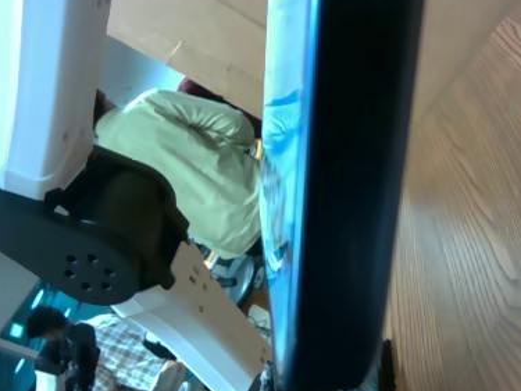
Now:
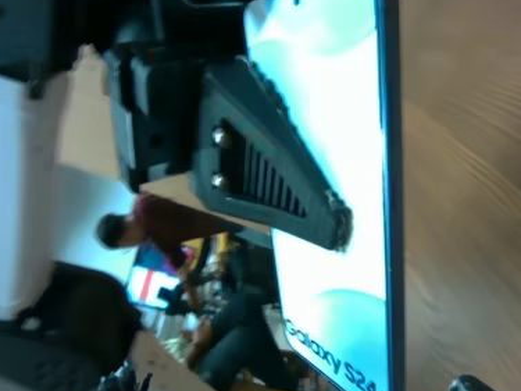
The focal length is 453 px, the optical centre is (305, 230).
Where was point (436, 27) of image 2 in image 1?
out of view
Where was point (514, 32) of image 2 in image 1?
out of view
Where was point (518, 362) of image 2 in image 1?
out of view
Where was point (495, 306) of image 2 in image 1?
out of view
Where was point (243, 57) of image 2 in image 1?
out of view
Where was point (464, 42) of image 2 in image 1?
out of view
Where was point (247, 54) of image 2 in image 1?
out of view
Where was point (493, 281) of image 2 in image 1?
out of view
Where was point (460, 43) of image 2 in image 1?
out of view
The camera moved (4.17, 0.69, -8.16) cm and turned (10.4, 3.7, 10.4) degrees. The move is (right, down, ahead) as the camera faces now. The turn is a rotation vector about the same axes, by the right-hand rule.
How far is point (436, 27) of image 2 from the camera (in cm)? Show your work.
Same point in image 1: out of view, so can't triangulate
Depth by eye ≈ 76.3 cm
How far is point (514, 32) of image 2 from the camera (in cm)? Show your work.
Same point in image 1: out of view, so can't triangulate
Depth by eye ≈ 54.2 cm
